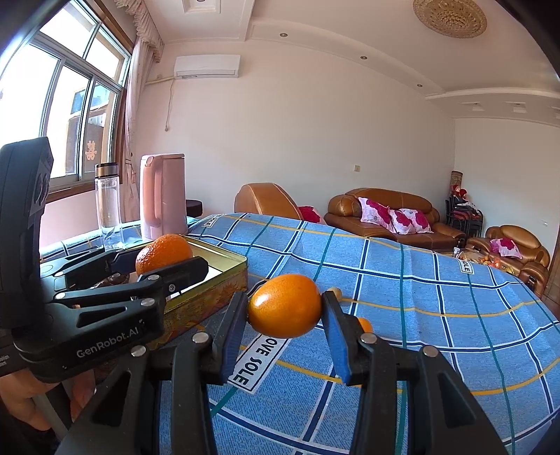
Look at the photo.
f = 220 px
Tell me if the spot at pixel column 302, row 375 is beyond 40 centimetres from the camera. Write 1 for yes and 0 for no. 0
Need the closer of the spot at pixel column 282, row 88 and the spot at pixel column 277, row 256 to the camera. The spot at pixel column 277, row 256.
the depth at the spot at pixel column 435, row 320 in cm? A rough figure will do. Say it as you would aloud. Twenty-five centimetres.
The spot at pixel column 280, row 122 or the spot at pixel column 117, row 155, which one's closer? The spot at pixel column 117, row 155.
